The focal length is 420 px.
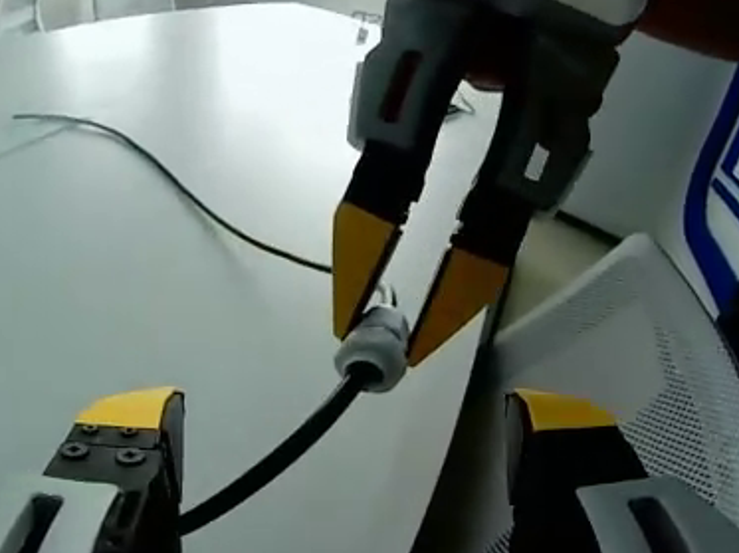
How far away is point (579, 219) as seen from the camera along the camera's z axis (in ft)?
7.914

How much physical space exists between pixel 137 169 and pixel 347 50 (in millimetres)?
949

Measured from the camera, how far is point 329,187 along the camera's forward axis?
0.503m

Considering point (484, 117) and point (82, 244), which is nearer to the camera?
point (82, 244)

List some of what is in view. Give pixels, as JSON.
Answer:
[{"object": "cable", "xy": [270, 468]}]

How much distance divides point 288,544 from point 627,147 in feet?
8.158

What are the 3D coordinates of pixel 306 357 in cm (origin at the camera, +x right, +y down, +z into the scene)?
(-4.7, 6.2, 31.2)

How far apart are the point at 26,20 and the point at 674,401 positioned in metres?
3.132

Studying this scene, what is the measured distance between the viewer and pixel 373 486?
24.9 cm

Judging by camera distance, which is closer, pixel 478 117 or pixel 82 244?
pixel 82 244

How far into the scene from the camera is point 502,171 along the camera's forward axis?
13.1cm

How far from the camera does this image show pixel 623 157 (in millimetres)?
2031

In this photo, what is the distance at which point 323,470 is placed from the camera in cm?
24.9

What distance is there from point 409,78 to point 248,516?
24.0cm

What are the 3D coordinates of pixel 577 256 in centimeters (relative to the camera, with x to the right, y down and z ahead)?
(118.3, -7.6, 218.0)

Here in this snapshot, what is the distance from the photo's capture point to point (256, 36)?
104.4 cm

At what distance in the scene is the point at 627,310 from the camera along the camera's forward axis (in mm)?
274

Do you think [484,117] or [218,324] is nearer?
[218,324]
